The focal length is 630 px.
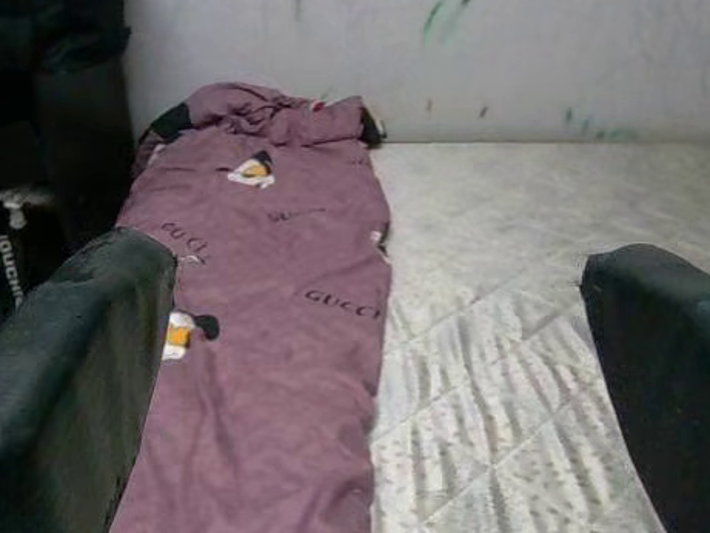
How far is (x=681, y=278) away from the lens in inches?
3.34

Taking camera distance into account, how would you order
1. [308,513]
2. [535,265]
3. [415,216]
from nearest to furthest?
1. [308,513]
2. [535,265]
3. [415,216]

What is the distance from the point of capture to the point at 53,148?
107.1cm

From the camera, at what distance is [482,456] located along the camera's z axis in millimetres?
606

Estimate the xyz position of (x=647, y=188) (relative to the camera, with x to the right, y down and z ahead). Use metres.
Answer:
(0.533, -0.143, 1.156)

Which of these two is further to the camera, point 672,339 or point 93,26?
point 93,26

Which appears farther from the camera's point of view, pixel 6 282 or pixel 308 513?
pixel 6 282

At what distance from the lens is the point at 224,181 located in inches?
42.71

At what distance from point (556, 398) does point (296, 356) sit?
0.281 meters

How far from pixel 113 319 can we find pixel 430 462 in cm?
56.6

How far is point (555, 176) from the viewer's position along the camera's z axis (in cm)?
121.0

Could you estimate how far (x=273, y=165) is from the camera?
1.139m

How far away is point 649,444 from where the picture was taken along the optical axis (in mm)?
88

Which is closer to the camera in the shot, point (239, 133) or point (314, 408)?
point (314, 408)

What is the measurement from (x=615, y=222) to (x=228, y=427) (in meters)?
0.730

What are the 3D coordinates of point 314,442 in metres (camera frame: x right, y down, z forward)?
(-0.037, 0.161, 0.582)

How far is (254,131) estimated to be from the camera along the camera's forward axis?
1.267m

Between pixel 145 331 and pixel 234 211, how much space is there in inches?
36.87

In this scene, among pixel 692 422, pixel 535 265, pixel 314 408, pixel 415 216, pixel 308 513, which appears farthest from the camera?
pixel 415 216

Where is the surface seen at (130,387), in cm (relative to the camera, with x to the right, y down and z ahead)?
(-2.9, 1.6, 8.1)

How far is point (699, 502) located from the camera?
77 mm

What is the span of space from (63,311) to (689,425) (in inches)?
2.94

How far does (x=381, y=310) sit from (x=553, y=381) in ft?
0.736
